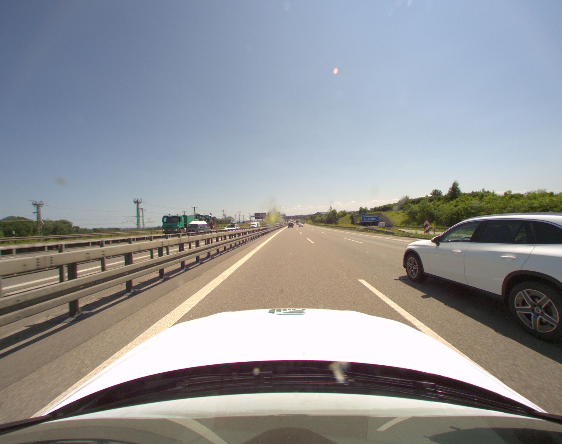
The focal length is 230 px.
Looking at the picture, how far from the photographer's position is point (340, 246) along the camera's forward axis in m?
14.8

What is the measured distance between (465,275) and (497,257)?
2.47 ft

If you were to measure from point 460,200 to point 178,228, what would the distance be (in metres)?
53.2

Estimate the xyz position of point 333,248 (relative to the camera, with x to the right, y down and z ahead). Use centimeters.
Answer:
(309, 156, 1338)

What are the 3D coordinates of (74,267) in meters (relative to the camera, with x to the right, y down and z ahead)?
(-3.56, 0.78, 3.94)

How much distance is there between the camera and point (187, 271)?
745 cm

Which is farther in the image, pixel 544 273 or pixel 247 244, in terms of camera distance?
pixel 247 244

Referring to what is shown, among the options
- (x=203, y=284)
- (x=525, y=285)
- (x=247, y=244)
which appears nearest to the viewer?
(x=525, y=285)

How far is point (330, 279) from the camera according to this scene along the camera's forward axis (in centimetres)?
618

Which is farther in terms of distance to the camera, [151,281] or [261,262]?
[261,262]

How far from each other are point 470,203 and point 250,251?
4421 cm

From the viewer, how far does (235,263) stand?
28.5ft

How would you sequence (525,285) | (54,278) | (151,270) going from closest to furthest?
1. (525,285)
2. (151,270)
3. (54,278)

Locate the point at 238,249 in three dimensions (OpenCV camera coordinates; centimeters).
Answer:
(-268, 168, 1417)

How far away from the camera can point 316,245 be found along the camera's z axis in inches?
618

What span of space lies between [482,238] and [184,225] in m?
36.6

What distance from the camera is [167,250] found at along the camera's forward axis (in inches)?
453

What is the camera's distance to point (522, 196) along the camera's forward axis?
32015 mm

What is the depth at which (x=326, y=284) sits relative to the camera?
561 cm

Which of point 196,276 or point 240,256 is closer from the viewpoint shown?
point 196,276

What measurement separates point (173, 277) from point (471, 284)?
7.12m

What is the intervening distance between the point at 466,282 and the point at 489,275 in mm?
545

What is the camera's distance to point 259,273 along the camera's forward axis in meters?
6.98
